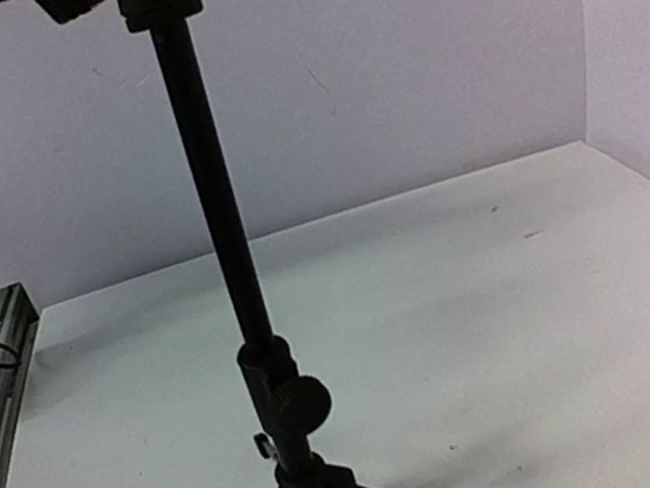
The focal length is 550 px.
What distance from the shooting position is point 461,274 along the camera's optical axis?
19.20 inches

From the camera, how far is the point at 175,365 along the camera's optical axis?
0.45 m

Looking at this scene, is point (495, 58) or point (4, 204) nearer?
point (4, 204)

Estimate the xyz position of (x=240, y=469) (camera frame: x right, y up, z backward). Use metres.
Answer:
(-0.055, -0.153, -0.348)

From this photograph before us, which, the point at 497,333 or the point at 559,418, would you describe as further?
the point at 497,333

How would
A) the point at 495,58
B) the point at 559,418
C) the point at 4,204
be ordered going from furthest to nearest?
1. the point at 495,58
2. the point at 4,204
3. the point at 559,418

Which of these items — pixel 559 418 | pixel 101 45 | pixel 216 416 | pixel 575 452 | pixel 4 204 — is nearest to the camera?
pixel 575 452

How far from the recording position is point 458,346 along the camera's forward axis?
412 millimetres

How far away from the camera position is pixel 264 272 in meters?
0.55

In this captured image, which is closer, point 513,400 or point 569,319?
point 513,400

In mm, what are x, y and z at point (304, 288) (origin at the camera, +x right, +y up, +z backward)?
(-19, -42, -515)

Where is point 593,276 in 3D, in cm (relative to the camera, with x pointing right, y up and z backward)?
(23.7, -2.5, -44.7)

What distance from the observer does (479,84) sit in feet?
2.02

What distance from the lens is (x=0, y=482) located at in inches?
14.12

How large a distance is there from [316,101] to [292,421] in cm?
43.5

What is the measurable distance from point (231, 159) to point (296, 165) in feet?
0.24

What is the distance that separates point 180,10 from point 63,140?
0.45 meters

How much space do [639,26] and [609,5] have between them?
0.05 metres

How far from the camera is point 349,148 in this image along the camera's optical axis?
609 mm

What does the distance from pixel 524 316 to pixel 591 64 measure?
0.40 metres

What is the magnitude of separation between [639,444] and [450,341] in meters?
0.17

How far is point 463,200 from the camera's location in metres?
0.60

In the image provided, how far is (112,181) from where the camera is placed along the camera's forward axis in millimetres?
549
